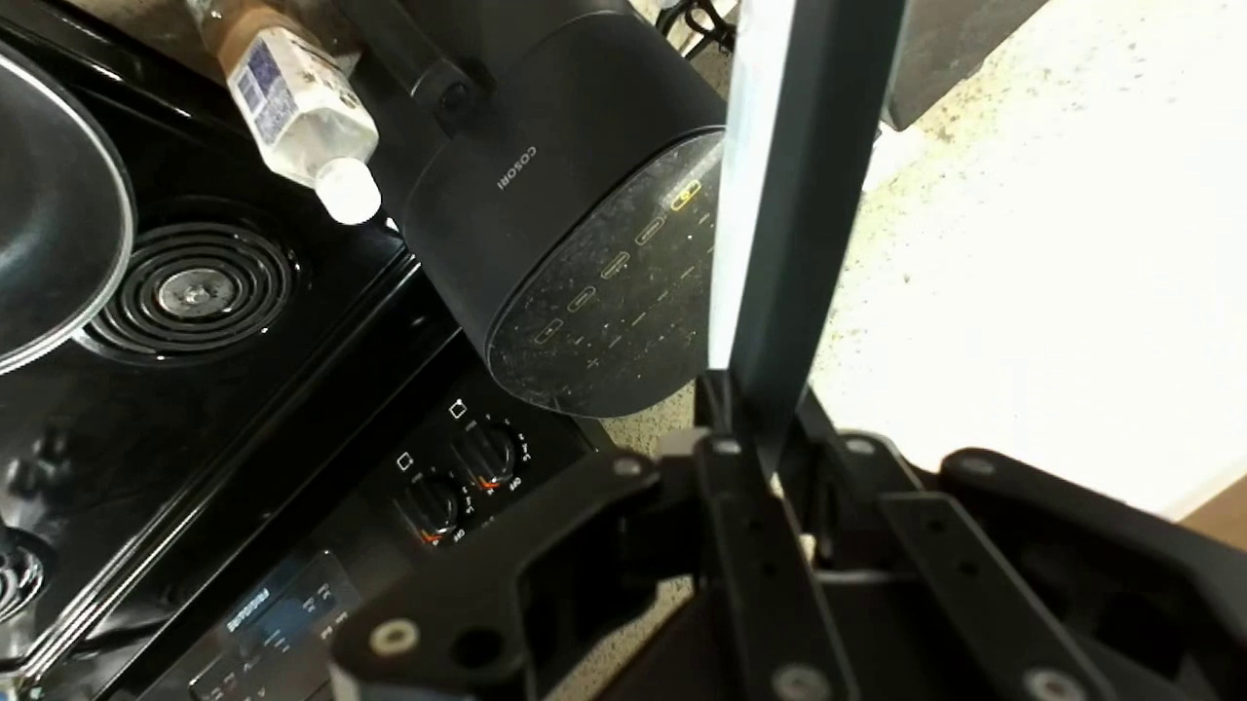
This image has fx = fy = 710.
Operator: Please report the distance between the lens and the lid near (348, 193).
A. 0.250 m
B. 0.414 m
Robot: B. 0.414 m
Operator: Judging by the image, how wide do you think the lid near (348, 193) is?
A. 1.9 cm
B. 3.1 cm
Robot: B. 3.1 cm
